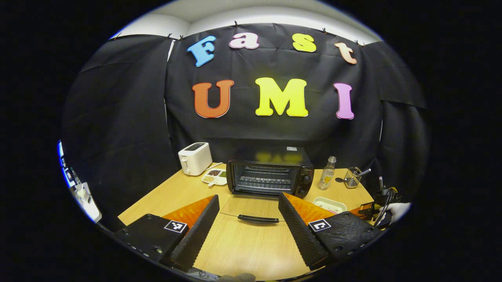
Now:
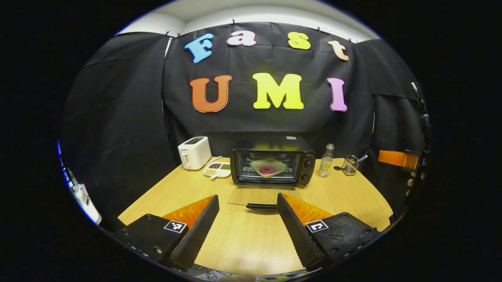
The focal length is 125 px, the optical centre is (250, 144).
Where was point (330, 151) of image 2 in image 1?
[332, 164]
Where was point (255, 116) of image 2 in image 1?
[257, 123]
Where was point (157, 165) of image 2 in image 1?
[159, 168]
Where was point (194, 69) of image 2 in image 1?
[196, 73]
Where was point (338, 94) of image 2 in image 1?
[345, 100]
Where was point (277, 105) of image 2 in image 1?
[280, 112]
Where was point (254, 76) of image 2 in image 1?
[257, 81]
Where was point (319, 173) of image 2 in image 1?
[319, 185]
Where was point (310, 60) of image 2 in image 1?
[316, 64]
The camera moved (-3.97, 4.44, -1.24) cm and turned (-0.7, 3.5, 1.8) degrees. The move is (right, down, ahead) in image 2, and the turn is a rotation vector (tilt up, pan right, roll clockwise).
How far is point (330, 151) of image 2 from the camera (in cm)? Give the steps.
Match in image 1: (332, 164)
Lens distortion: too large to triangulate
Depth by eye: about 48.7 cm
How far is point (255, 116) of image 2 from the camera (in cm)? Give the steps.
Match in image 1: (257, 123)
Lens distortion: small
Without the rotation = (257, 123) rotated by (0.7, -3.5, -1.8) degrees = (249, 121)
Shift in x = 249 - 255 = -6 px, too small to triangulate
Depth by eye: about 79.4 cm
